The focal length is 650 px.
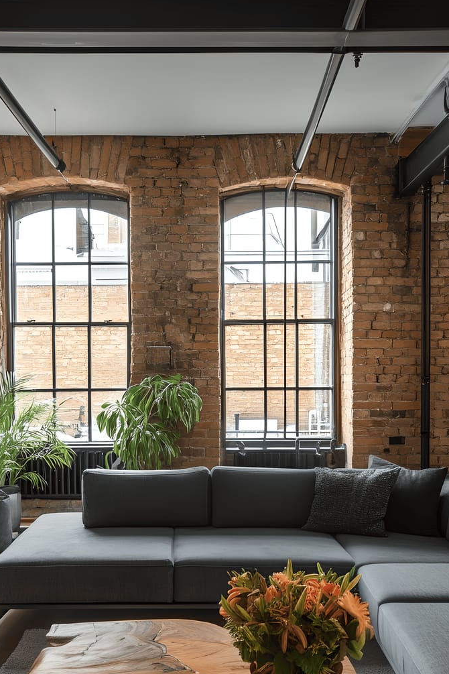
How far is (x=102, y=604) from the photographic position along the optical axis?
3.22 m

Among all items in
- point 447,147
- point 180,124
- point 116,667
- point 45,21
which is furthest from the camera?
point 180,124

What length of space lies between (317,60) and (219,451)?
3330 millimetres

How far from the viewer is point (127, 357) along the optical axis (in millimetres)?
6393

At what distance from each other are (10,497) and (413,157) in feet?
14.5

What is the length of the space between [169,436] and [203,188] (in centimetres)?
228

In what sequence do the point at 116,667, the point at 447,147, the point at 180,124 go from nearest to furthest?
1. the point at 116,667
2. the point at 447,147
3. the point at 180,124

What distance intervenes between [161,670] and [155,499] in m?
2.00

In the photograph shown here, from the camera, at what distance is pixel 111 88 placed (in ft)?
16.5

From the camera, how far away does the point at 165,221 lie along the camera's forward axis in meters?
6.09

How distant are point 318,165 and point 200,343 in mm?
1932

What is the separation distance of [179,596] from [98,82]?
3641 mm

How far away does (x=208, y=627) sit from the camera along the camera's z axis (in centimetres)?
248

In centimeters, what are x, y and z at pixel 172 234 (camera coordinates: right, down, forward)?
(-48, -93, 609)

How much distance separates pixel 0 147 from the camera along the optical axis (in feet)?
19.8

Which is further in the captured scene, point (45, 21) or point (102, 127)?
point (102, 127)

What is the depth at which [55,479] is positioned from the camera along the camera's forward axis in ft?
19.8

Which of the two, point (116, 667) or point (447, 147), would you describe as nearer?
point (116, 667)

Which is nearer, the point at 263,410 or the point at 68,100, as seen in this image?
the point at 68,100

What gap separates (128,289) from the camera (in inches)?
253

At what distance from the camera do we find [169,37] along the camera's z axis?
3548mm

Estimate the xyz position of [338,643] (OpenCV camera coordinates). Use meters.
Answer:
(0.33, 0.88, 1.81)

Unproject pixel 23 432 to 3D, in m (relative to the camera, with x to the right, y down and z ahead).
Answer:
(-1.70, 0.81, 5.41)
